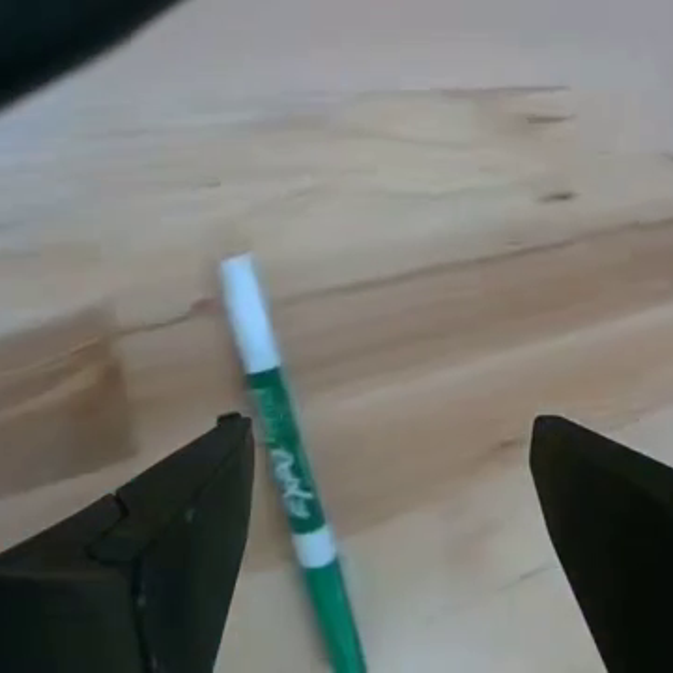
how far should the hand go to the side and up or down to be in front of the green marker seen at (x=279, y=455)
(Unit: inches)

left: 1.1 inches, down: 1.2 inches

How far should the end effector advance along its axis to be level with the green marker seen at (x=279, y=455) in inches?

2.0 inches

